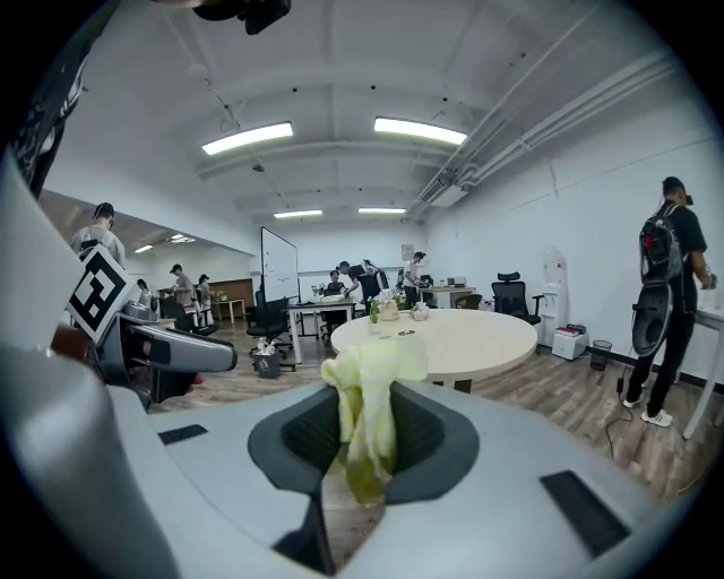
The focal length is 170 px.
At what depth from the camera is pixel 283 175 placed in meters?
3.305

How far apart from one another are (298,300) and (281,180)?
9.769 feet

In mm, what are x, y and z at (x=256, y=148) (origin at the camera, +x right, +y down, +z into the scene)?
(-2017, -2692, 2293)

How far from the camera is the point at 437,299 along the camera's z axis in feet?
15.056

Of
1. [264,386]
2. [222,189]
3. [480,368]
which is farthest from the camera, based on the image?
[222,189]

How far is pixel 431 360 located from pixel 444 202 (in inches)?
184.13

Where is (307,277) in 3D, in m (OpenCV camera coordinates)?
(-1.841, -0.511, 5.277)

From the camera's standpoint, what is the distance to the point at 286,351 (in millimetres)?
2568

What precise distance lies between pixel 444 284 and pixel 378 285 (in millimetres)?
2218

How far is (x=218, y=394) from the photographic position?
134.4cm

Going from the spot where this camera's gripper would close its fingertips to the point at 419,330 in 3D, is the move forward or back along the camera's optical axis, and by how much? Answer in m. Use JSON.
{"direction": "forward", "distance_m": 0.682}

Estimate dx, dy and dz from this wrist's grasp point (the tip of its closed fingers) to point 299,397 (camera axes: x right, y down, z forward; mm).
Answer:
(-24, -4, -36)

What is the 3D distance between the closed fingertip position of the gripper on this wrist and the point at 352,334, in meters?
0.740

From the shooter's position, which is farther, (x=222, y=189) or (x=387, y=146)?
(x=222, y=189)

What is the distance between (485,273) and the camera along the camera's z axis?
321.5 centimetres

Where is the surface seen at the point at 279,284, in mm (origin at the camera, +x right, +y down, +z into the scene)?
(-1223, -134, 2316)

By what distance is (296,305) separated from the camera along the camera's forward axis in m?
2.173

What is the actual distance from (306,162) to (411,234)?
4.019 meters

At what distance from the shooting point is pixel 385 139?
255.7 cm

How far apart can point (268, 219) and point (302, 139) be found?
3311 millimetres

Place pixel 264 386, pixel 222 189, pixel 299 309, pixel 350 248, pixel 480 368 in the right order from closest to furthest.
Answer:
pixel 480 368
pixel 264 386
pixel 299 309
pixel 222 189
pixel 350 248

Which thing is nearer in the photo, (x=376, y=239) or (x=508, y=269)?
(x=508, y=269)

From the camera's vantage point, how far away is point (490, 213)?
2903 mm

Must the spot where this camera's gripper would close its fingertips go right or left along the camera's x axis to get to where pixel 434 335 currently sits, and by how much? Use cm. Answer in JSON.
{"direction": "right", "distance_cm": 30.5}

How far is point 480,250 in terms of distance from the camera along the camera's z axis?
10.945 ft

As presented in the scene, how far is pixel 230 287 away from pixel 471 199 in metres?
7.494

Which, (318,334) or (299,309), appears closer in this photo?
(299,309)
